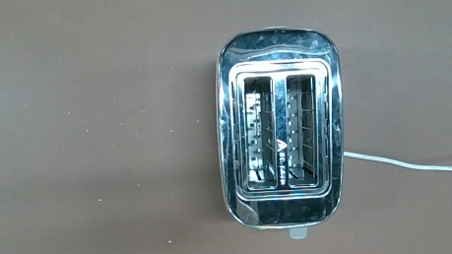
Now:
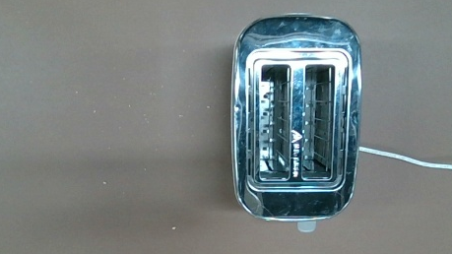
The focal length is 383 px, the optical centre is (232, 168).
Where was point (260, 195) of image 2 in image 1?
[250, 204]
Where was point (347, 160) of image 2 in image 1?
[332, 166]
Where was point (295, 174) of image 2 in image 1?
[283, 182]
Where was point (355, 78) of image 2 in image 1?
[335, 86]
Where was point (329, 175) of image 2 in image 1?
[316, 182]
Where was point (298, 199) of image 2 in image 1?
[287, 206]
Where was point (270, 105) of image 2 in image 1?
[257, 116]
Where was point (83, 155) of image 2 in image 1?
[78, 173]
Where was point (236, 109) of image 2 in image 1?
[222, 122]
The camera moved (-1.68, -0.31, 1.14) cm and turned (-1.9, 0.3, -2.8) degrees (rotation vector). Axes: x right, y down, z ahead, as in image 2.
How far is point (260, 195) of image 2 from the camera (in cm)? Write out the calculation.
In image 1: (250, 204)
Lens distortion: small
Corrected for the turn = (250, 204) rotated by (1.9, -0.3, 2.8) degrees = (246, 192)
Shift in x = 246 - 260 = -14 px
Pixels from centre = 246 - 232 = 14 px
Depth = (focal length × move right - pixels from centre × move ahead) / shift = (383 × (-1.68) - 14 × 1.14) / (-14) = (-643.44 - 15.96) / (-14) = -659.4 / (-14) = 47.1 cm
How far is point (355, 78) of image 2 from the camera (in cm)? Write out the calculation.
In image 1: (335, 86)
Lens distortion: small
Corrected for the turn = (335, 86) rotated by (1.9, -0.3, 2.8) degrees = (338, 78)
Shift in x = 338 - 355 = -17 px
Pixels from centre = 338 - 232 = 106 px
Depth = (focal length × move right - pixels from centre × move ahead) / shift = (383 × (-1.68) - 106 × 1.14) / (-17) = (-643.44 - 120.84) / (-17) = -764.28 / (-17) = 45.0 cm
